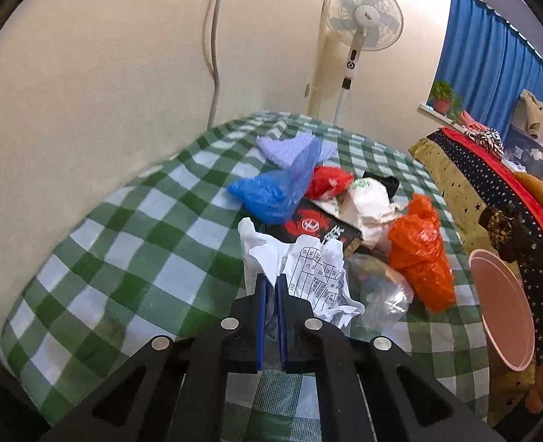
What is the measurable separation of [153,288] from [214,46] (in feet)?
1.099

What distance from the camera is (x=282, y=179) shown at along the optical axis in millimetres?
233

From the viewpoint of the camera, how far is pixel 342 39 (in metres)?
0.888

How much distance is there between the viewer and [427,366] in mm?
124

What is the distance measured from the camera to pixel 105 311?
11.9 centimetres

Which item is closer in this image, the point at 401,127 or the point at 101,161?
the point at 101,161

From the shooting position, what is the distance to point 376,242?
0.713 feet

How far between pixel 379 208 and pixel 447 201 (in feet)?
2.134

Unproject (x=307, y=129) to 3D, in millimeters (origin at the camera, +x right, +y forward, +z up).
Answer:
(85, 493, 217)

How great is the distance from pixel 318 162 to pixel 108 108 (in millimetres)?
319

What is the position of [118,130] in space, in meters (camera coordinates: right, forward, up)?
(-0.167, 0.187, 0.099)

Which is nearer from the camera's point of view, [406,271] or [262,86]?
[406,271]

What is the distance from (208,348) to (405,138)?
172.8cm

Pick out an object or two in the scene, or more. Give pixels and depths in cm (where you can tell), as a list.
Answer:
- green-and-white checked tablecloth [138, 242]: 16.3 cm
- clear plastic bag [384, 296]
- black snack packet [318, 229]: 21.4 cm
- orange plastic bag [422, 256]: 16.0 cm
- white bag [372, 205]: 23.7 cm
- crumpled white paper [308, 274]: 13.4 cm

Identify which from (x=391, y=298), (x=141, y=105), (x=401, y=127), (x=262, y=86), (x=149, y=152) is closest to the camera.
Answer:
(x=391, y=298)

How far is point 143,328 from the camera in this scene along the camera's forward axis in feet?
0.390

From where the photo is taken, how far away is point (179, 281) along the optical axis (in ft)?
0.502

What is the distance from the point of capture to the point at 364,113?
131.8 centimetres
